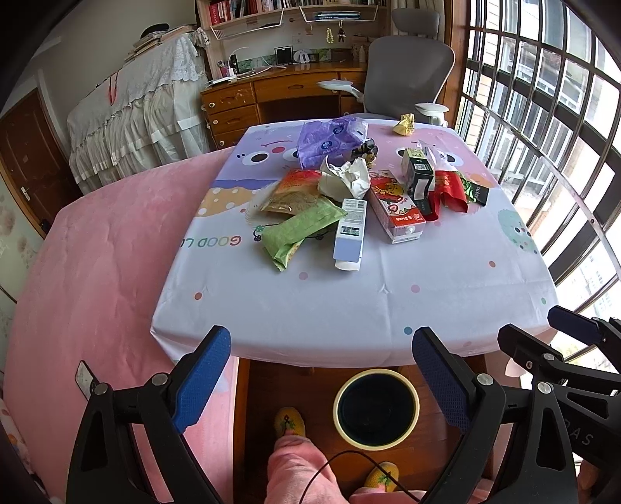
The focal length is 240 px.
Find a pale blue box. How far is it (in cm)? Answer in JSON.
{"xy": [351, 233], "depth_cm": 29.2}
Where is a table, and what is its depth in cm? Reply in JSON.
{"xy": [349, 310], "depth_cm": 25.4}
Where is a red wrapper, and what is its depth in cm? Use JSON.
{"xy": [446, 190], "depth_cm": 30.9}
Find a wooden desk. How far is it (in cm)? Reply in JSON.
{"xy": [279, 93], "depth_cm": 112.4}
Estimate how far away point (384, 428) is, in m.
0.611
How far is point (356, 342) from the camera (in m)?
0.232
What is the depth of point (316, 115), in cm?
127.8
